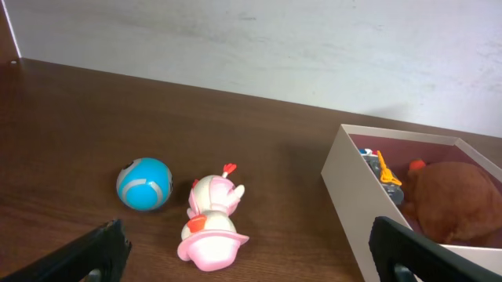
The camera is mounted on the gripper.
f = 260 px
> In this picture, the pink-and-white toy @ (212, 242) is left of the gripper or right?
Left
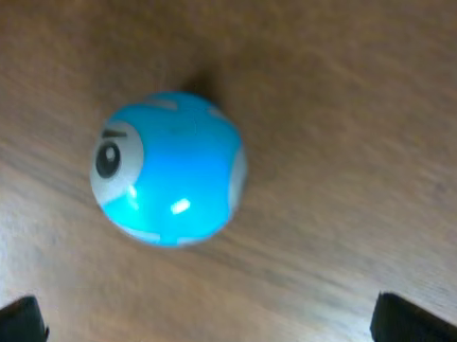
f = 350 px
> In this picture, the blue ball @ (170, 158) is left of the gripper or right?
Left
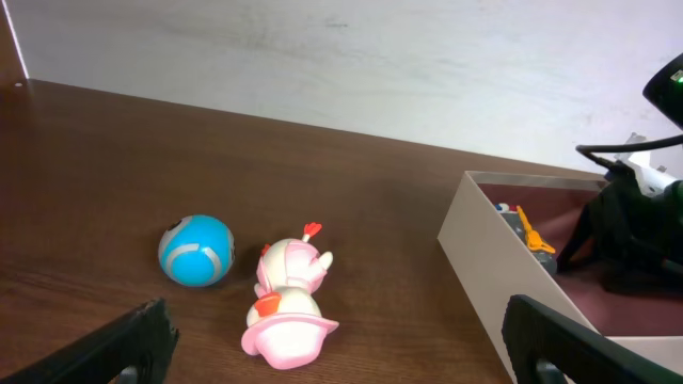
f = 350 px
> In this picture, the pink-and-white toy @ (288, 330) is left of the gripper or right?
Left
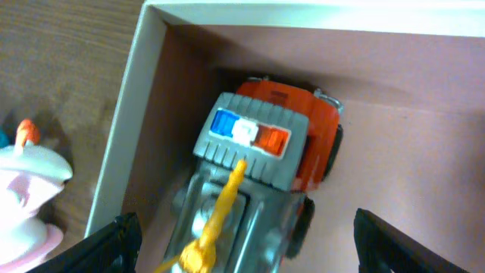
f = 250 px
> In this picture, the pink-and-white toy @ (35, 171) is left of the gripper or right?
Left
